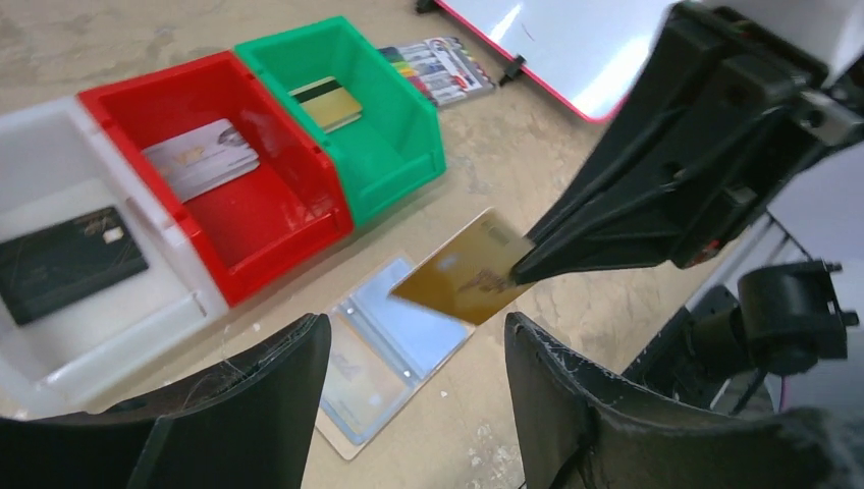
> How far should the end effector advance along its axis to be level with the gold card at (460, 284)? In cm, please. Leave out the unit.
3.5
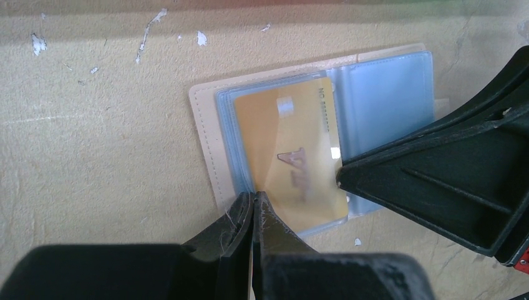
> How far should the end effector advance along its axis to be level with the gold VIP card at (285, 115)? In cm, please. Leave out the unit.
3.5
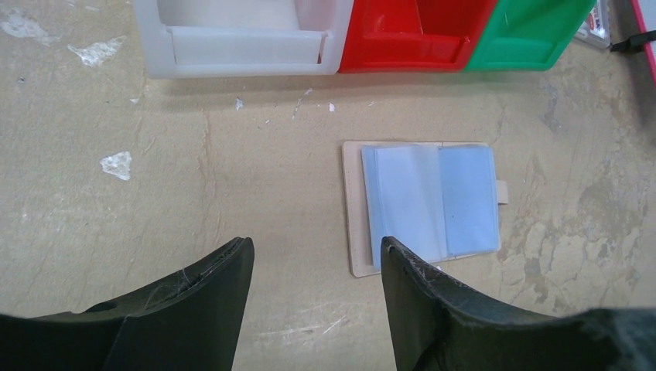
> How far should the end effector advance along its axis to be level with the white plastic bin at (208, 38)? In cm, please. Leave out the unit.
10.4
